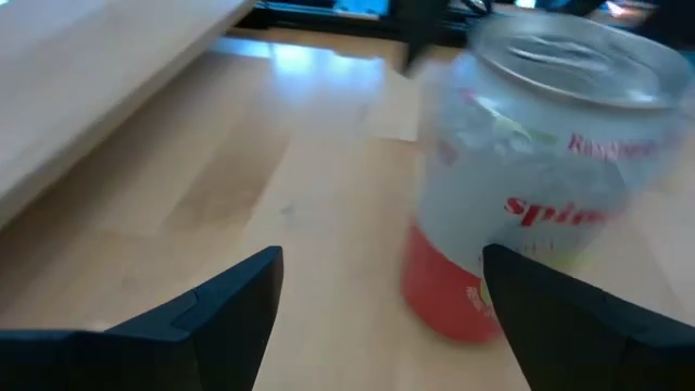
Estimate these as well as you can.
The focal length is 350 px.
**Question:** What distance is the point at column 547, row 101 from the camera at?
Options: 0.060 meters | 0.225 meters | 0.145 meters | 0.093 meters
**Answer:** 0.093 meters

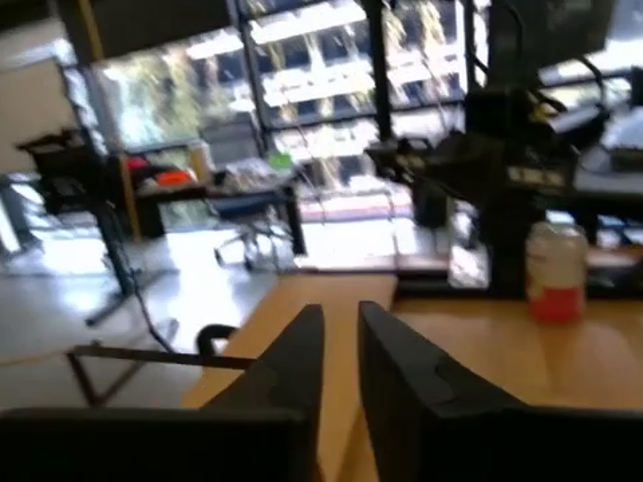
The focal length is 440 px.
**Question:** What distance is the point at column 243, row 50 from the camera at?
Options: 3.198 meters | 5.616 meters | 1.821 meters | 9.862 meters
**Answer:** 3.198 meters

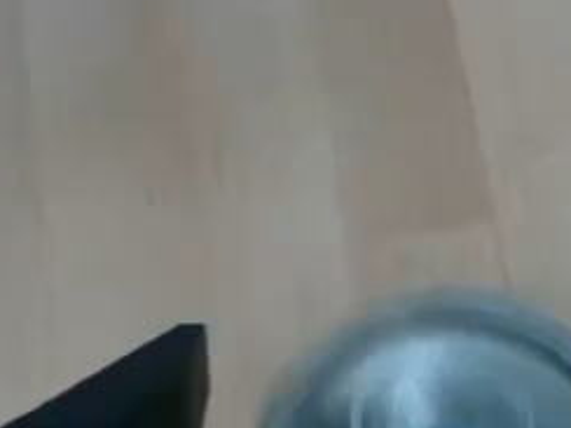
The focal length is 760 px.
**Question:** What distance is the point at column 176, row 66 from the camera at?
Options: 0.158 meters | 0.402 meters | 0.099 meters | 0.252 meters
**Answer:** 0.252 meters

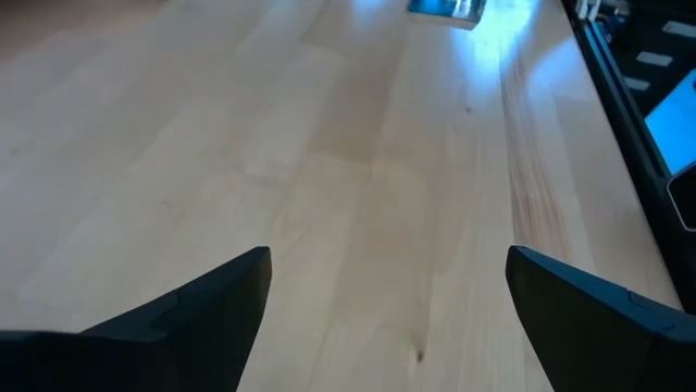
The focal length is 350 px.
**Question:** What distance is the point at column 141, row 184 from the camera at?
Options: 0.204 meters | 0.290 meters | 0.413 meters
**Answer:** 0.204 meters

